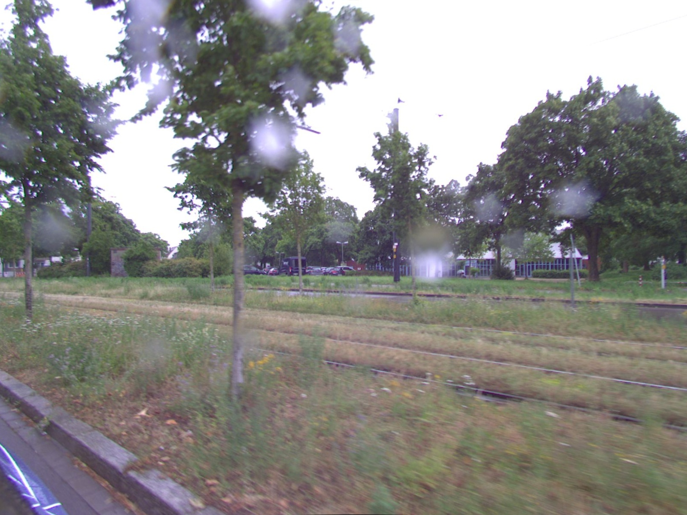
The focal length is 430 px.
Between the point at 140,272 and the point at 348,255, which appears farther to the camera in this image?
the point at 348,255

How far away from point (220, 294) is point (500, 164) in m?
19.7

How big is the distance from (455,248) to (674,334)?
3398cm

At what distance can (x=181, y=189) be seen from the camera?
67.9 ft

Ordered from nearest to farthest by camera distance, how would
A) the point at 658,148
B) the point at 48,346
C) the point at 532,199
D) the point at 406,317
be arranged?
the point at 48,346, the point at 406,317, the point at 658,148, the point at 532,199

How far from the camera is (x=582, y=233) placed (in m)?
30.5

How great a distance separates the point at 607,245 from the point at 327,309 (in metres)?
27.1

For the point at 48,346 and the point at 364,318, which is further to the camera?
the point at 364,318

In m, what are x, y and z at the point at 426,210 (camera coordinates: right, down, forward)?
(2.87, -1.57, 14.63)

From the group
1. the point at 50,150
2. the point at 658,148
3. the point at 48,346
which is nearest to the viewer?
the point at 48,346

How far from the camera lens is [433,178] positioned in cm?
1421

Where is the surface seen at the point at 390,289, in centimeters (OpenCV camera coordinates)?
(257, 165, 2303)

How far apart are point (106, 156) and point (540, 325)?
1043cm

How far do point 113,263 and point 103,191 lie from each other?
1664 inches

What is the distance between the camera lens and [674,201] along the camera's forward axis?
23.6m

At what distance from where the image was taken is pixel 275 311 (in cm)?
1492

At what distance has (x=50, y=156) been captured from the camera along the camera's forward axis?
862cm

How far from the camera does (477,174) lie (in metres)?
32.9

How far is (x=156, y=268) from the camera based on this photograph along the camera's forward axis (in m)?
42.9

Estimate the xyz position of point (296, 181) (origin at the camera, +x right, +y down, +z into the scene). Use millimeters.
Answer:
(-477, -748, 4347)

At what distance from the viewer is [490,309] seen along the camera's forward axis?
10716mm

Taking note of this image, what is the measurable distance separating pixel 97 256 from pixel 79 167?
43.8 metres

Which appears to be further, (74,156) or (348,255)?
(348,255)
